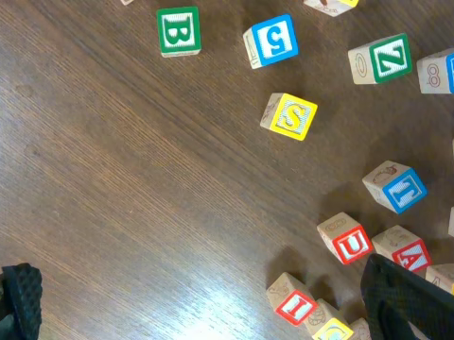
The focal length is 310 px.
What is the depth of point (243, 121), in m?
0.27
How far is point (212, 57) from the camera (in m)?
0.26
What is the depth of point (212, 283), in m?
0.31
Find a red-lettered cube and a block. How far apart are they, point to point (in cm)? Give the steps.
Red-lettered cube: pixel (341, 232), depth ≈ 27.1 cm
Block: pixel (379, 59), depth ≈ 23.3 cm
Difference across the image ≈ 14.0 cm
Depth difference = 27.1 − 23.3 = 3.8 cm
Total distance = √(difference across the image² + depth difference²) = √(14.0² + 3.8²) = 14.5 cm
